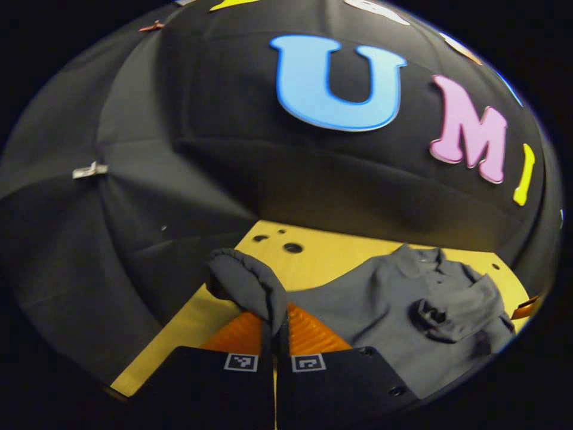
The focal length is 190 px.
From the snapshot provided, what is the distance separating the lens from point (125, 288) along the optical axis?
0.377 m

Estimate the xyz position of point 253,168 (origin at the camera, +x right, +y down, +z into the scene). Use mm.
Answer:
(-84, -137, 479)

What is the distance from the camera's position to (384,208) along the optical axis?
489 millimetres

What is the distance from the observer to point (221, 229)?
0.569 metres

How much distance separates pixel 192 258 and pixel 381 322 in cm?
54.8

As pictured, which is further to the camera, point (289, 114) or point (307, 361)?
point (289, 114)

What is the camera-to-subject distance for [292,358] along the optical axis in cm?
6.3

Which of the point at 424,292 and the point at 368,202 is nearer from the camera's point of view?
the point at 424,292

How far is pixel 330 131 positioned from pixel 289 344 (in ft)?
1.423

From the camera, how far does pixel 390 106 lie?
1.054ft

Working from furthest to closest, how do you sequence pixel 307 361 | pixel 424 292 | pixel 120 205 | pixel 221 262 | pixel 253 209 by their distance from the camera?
pixel 253 209 > pixel 120 205 > pixel 424 292 > pixel 221 262 > pixel 307 361

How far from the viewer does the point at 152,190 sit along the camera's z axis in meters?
0.429

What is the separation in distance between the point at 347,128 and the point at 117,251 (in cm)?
69.2

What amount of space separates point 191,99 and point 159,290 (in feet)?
2.158

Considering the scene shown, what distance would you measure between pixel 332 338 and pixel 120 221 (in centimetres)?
56.7

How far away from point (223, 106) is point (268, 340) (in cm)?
50.5

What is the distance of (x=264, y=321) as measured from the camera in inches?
4.05

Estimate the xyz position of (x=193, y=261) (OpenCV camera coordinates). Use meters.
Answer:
(-0.297, 0.170, 0.542)

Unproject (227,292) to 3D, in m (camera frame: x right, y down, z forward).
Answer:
(-0.043, 0.065, 0.126)

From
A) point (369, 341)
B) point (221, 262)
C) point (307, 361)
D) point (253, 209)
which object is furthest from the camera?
point (253, 209)

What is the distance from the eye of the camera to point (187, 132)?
42.6 cm

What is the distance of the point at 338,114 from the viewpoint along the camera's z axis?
35.4 centimetres

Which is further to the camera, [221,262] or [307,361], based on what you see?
[221,262]
